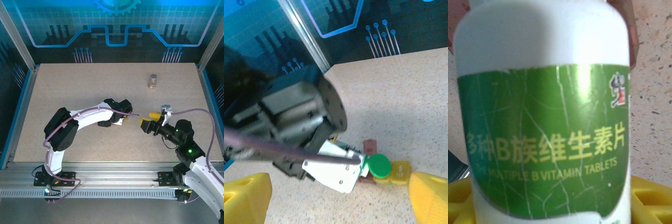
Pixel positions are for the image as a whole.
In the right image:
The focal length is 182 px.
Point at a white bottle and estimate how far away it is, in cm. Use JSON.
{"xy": [543, 93], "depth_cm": 4.4}
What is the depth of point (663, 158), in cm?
14.5
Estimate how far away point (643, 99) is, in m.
0.11
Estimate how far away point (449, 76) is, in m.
0.20
